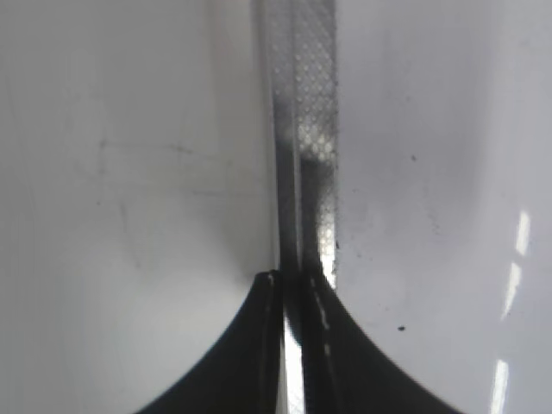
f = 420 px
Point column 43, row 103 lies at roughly 0.100 metres from the camera.
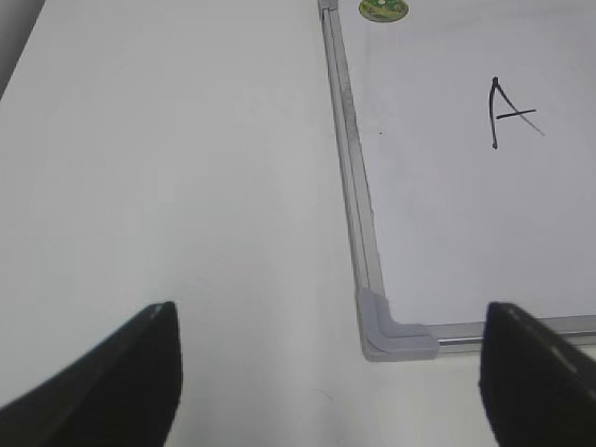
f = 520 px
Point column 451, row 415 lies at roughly 0.323 metres from the camera.
